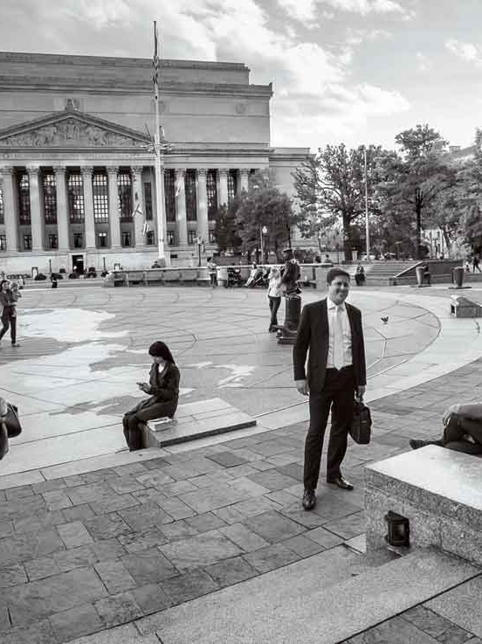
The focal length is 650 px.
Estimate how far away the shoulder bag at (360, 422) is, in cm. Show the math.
Endpoints: (361, 400), (358, 444)
Physical size ~ 36.9 cm
Size in the image = sqrt((361 - 358)**2 + (444 - 400)**2) = 44 px
Depth = focal length * physical size / size in the image = 650 * 36.9 / 44 = 545.1 cm
